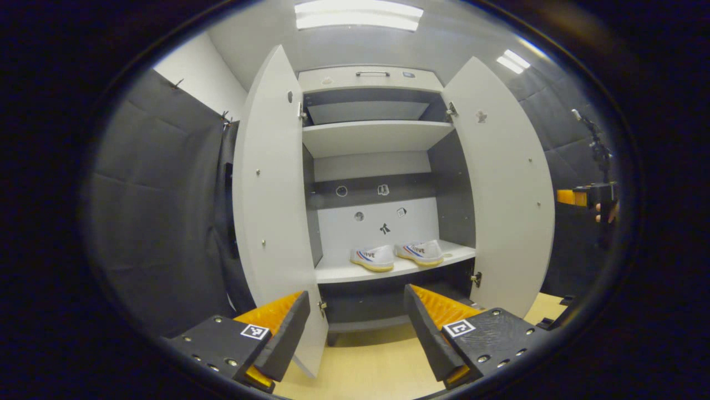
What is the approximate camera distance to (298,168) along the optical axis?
1.436 feet

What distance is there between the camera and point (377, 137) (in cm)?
59.9

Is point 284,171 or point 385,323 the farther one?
point 385,323

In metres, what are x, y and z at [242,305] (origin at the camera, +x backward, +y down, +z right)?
(-0.816, 0.781, -0.757)

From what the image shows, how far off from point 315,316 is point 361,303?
1.103ft

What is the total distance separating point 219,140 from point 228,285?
116.9cm

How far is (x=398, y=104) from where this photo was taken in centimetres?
62.6

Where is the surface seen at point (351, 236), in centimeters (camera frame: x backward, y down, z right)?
(-75.1, 16.8, -1.8)

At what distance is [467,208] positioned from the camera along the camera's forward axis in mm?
520

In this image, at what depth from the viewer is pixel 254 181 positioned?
21.2 cm

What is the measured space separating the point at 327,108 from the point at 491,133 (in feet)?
2.011

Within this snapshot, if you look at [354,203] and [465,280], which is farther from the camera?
[354,203]

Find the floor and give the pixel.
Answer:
(360, 366)

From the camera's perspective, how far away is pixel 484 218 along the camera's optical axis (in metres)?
0.427

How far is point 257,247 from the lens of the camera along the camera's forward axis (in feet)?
0.653

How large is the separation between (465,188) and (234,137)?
4.862ft

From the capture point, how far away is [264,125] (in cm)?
24.2

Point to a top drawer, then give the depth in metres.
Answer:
(369, 78), 0.499 metres

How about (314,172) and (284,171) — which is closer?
(284,171)
